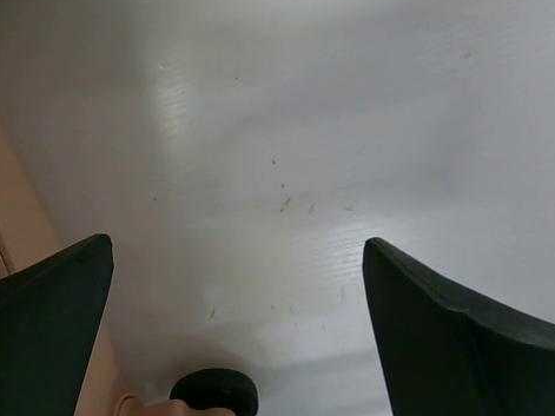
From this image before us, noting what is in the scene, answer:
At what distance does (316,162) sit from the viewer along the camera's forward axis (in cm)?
24.9

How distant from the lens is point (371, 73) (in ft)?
0.771

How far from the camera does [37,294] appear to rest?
0.097 m

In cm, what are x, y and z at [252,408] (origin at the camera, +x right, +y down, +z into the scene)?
(-1.5, 12.1, 28.4)

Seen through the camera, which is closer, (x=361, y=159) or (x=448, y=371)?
(x=448, y=371)

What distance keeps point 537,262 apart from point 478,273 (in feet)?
0.113

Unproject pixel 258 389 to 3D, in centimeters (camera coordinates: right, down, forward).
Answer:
(-1.2, 11.5, 29.8)

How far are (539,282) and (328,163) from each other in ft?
0.483

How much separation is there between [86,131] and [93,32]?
0.166 feet

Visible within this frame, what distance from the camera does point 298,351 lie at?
0.950ft

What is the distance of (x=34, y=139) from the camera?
0.779 feet

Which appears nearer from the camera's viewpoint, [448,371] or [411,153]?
[448,371]

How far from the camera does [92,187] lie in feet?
0.814

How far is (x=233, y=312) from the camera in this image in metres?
0.278

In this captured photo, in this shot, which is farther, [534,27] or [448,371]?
[534,27]

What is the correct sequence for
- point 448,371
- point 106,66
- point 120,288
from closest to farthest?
1. point 448,371
2. point 106,66
3. point 120,288

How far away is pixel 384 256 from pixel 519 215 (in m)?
0.174

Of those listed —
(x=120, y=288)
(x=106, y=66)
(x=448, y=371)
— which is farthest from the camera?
(x=120, y=288)

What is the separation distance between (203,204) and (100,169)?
59mm

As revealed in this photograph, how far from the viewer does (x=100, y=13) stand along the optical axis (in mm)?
218

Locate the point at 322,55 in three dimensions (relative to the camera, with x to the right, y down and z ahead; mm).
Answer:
(22, -77, 231)

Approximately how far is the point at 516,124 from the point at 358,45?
0.095 meters

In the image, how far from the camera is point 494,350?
7.1 centimetres
